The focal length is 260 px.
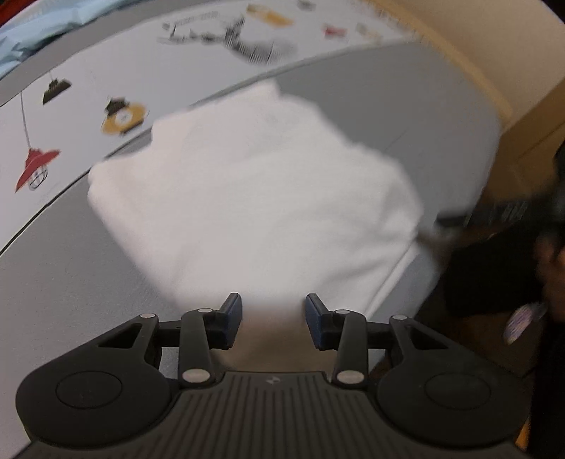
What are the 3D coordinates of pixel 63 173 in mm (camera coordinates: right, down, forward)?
(-248, -72, 227)

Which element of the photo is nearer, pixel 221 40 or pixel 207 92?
pixel 207 92

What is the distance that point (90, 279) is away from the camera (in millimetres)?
198

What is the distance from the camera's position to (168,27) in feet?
1.183

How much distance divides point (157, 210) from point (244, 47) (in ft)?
1.081

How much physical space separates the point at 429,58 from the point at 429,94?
0.883 feet

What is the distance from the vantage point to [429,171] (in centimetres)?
33.9

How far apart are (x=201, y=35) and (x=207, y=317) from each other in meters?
0.485

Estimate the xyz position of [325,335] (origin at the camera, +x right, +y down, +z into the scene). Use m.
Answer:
(0.021, 0.040, 0.099)

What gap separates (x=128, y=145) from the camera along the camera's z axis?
0.837 feet

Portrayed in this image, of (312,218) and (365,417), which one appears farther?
(312,218)

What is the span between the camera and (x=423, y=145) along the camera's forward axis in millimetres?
359

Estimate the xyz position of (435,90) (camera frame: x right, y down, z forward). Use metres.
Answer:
(0.376, -0.338, 0.458)

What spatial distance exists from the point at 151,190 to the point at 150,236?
1.91 inches

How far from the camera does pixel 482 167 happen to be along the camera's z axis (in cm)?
39.7

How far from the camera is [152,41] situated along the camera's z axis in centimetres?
33.6

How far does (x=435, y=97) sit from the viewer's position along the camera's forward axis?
0.443m

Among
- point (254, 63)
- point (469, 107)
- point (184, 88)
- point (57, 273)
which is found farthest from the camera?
point (469, 107)

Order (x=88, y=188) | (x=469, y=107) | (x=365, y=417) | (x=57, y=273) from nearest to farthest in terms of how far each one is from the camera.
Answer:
(x=365, y=417) < (x=57, y=273) < (x=88, y=188) < (x=469, y=107)

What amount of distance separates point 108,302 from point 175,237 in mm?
88

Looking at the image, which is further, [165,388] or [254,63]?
[254,63]

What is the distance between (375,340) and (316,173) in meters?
0.208

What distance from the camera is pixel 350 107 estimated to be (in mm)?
348
